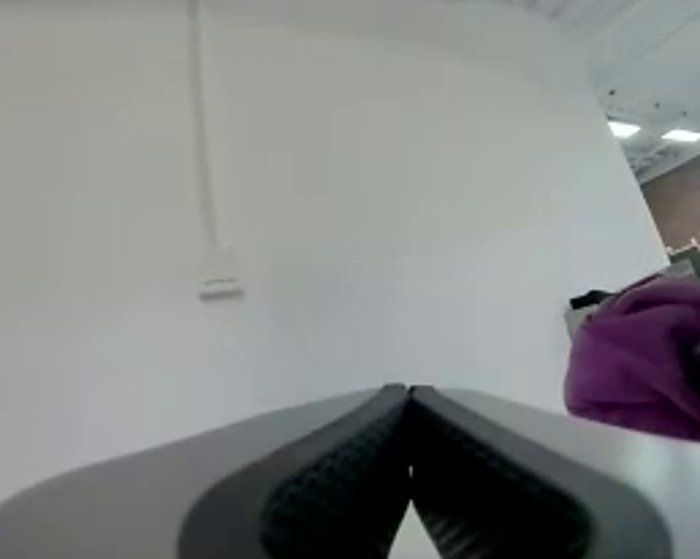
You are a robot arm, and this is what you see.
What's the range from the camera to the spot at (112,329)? 71.1cm
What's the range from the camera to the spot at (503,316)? 107.6cm
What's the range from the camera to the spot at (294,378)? 82.3cm
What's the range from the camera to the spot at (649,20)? 190.5cm
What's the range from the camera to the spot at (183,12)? 89.5cm
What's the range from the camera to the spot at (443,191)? 110.1cm
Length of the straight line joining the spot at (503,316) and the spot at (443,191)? 38.4cm
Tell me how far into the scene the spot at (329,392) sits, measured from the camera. 84.5cm
